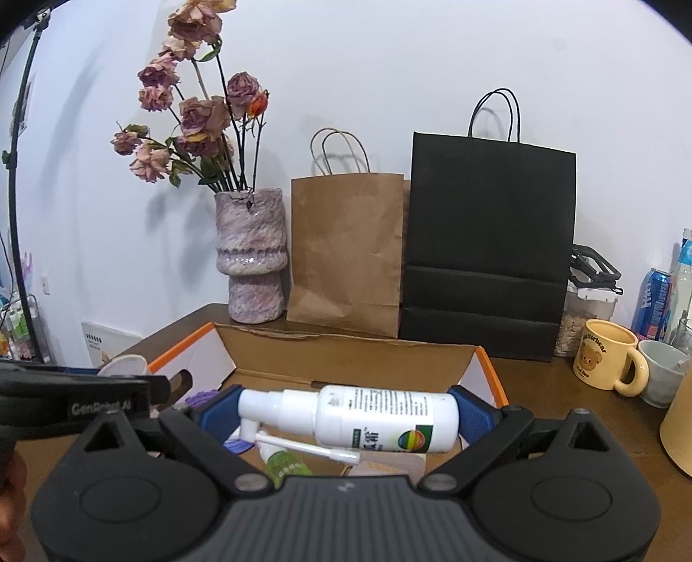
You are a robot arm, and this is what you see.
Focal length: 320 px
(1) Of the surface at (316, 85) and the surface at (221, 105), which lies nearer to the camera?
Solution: the surface at (221, 105)
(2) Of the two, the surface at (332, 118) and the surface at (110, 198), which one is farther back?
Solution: the surface at (110, 198)
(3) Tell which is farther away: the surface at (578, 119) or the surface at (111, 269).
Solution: the surface at (111, 269)
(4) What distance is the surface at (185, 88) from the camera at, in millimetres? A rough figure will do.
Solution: 571 mm
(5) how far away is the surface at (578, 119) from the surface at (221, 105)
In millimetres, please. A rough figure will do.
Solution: 623 mm
